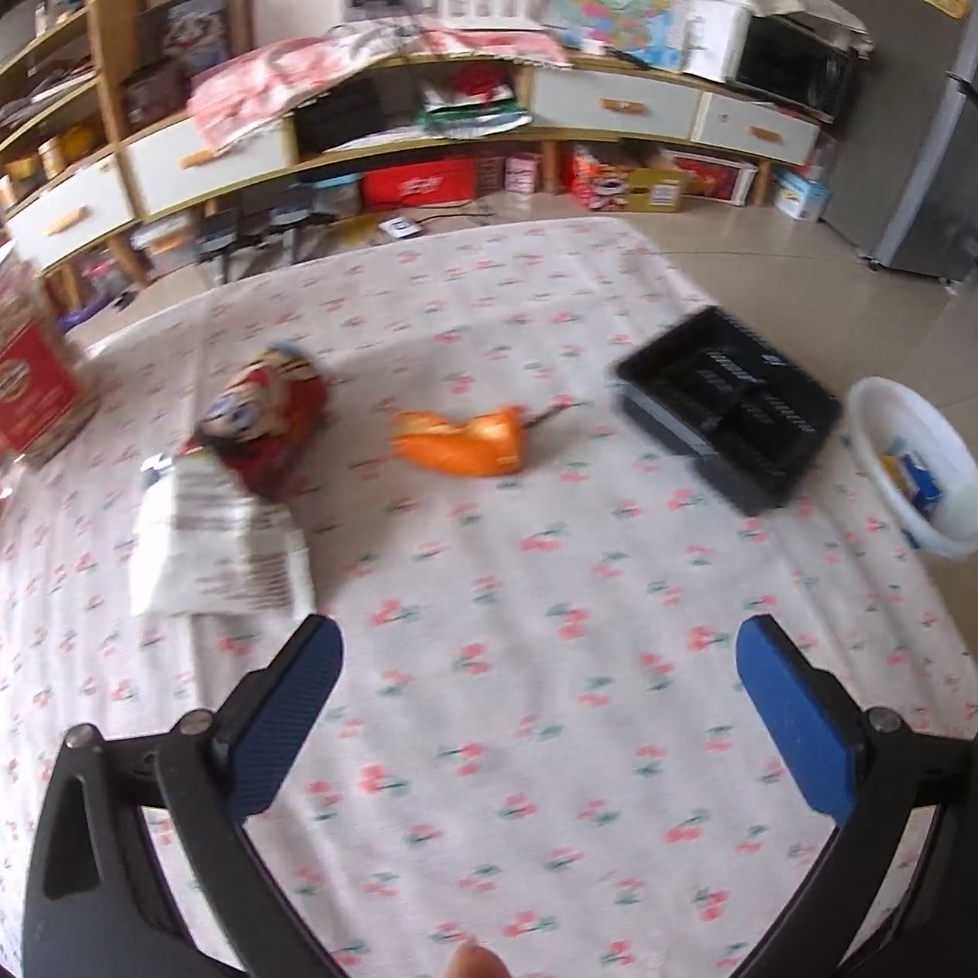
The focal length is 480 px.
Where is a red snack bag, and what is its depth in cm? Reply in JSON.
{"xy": [272, 419], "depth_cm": 20.4}
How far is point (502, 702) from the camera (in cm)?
18.5
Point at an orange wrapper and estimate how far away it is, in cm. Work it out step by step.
Pixel: (465, 450)
Opposite edges: (393, 447), (526, 440)
Size in pixels = sqrt((526 - 393)^2 + (447 - 440)^2) = 133 px
Physical size ≈ 6.8 cm
Depth = focal length * physical size / size in pixels = 480 * 6.8 / 133 = 24.5 cm
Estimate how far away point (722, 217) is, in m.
1.191
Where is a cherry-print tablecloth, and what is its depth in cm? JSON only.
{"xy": [558, 775], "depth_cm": 17.0}
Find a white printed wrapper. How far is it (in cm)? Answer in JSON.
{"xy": [217, 550], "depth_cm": 17.5}
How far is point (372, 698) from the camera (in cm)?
18.0
